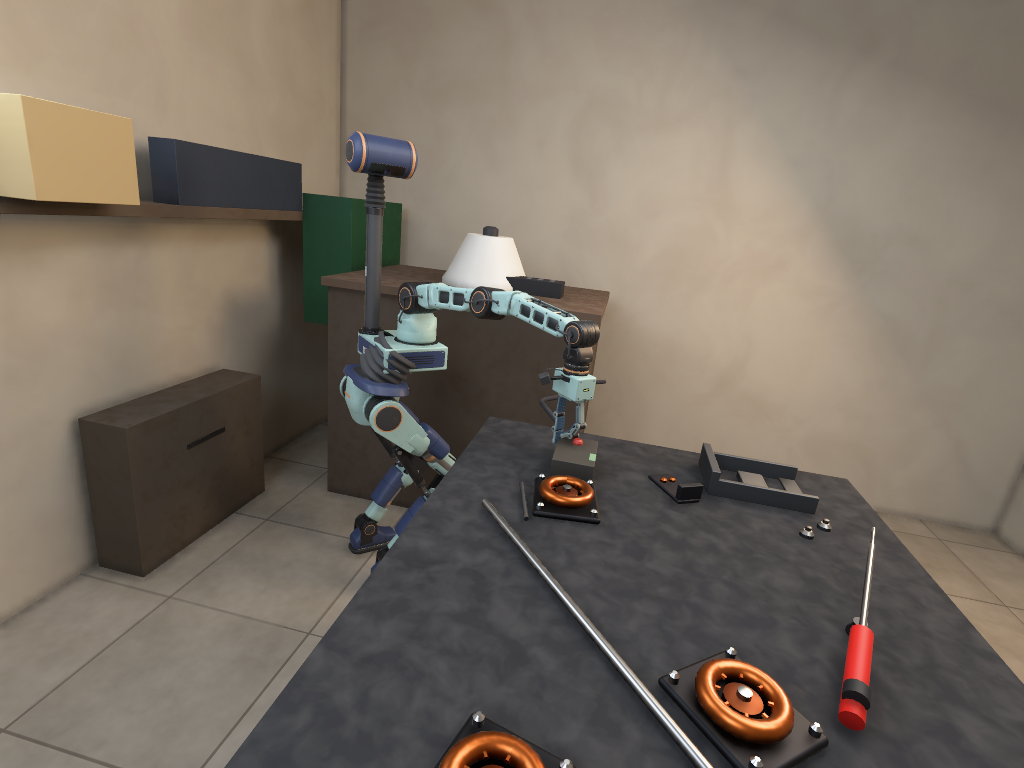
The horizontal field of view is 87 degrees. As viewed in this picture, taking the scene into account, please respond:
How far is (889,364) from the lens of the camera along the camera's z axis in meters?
2.69

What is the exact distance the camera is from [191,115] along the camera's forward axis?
1.97 metres

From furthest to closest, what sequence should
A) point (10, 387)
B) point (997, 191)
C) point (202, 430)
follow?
1. point (997, 191)
2. point (202, 430)
3. point (10, 387)

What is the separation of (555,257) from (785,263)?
3.733 ft

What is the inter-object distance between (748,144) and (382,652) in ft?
8.82

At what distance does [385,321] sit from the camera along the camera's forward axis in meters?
2.21

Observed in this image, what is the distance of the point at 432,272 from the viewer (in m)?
2.74

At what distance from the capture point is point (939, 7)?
2277mm

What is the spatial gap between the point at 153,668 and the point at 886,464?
3247 millimetres

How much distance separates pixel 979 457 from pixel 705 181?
195.2 cm

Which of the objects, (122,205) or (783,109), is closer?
(122,205)

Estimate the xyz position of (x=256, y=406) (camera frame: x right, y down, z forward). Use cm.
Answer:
(-108.2, 9.5, 229.4)

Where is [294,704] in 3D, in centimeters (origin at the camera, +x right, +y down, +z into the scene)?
(-26.0, 38.2, 64.6)

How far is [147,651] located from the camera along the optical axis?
61.38 inches

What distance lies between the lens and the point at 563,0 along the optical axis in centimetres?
255.6

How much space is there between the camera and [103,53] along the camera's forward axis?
1.63m

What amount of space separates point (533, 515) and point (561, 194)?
6.915ft

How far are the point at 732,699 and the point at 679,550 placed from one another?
37.2cm

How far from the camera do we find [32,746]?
1.27m

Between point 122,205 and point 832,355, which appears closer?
point 122,205

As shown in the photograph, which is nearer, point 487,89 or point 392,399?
point 392,399

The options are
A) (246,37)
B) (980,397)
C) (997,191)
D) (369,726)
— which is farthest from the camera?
(980,397)

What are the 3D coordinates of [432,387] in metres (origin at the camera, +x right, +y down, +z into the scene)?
(-0.330, 0.015, 2.250)
